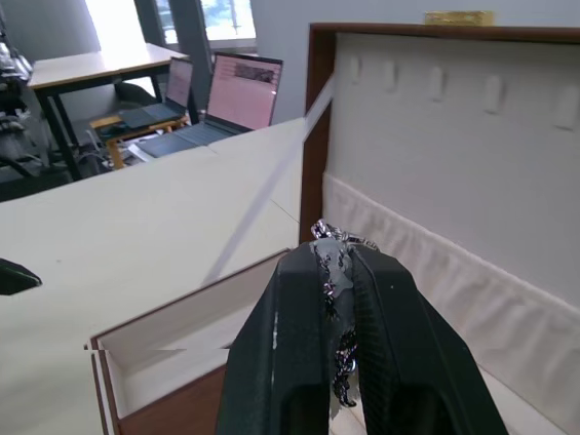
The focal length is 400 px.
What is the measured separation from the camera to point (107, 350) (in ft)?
0.875

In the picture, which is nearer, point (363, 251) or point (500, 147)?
point (363, 251)

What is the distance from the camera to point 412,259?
24.1 cm

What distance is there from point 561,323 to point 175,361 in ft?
0.792

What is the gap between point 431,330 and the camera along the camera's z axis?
2.59 inches

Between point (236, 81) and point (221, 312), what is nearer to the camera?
point (221, 312)

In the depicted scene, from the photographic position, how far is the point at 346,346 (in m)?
0.085

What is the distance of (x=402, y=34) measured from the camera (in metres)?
0.209

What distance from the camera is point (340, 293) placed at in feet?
0.288

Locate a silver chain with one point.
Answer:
(331, 287)

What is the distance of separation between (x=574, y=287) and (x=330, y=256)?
13.5 centimetres

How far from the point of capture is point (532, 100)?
16.5 cm

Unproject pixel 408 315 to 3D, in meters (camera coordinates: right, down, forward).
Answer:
(0.020, 0.017, 0.068)

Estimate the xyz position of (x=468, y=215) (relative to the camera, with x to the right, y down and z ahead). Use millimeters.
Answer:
(93, -1, 206)

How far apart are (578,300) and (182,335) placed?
0.242 m

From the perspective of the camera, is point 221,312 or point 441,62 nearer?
point 441,62

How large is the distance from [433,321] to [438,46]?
0.176 m

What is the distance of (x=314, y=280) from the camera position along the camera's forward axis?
2.91 inches
